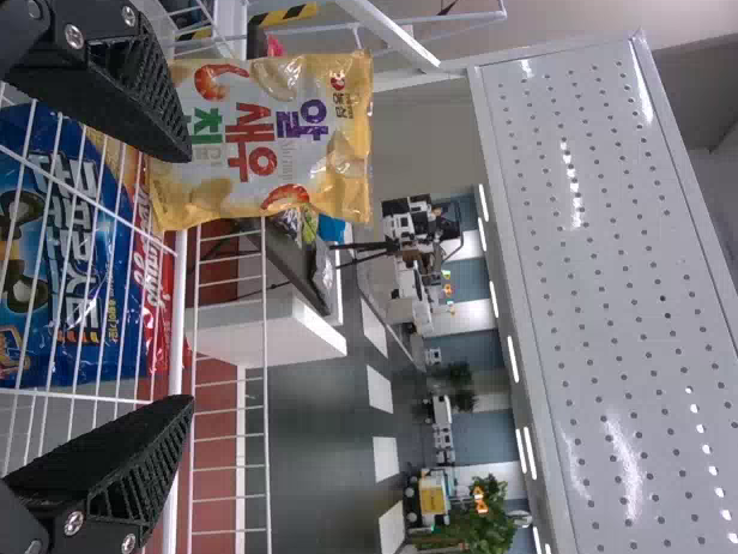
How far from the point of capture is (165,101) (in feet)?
0.45

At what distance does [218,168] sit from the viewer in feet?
1.54

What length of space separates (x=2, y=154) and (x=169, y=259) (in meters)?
0.17

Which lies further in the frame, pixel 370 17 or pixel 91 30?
pixel 370 17

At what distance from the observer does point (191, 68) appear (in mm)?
479

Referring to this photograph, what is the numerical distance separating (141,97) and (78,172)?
374mm

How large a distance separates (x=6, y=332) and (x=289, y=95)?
1.109 feet

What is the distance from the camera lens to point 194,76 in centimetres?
47.7

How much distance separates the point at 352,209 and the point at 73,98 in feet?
1.29

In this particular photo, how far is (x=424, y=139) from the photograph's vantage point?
7.031 feet

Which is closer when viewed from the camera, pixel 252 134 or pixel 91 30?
pixel 91 30

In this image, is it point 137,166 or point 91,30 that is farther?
point 137,166

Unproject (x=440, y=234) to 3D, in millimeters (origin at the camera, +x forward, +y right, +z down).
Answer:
(2381, 360, -215)

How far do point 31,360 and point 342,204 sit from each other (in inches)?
12.53

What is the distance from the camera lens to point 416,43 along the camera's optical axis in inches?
19.64

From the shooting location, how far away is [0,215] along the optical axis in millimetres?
427

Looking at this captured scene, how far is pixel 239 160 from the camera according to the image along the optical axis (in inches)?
18.47

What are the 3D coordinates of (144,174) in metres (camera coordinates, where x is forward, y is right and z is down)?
(0.478, -0.226, -0.104)

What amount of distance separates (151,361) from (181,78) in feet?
0.94

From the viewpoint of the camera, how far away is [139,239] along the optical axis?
1.549 ft

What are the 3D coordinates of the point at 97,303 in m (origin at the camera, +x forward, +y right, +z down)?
(0.440, -0.251, 0.025)
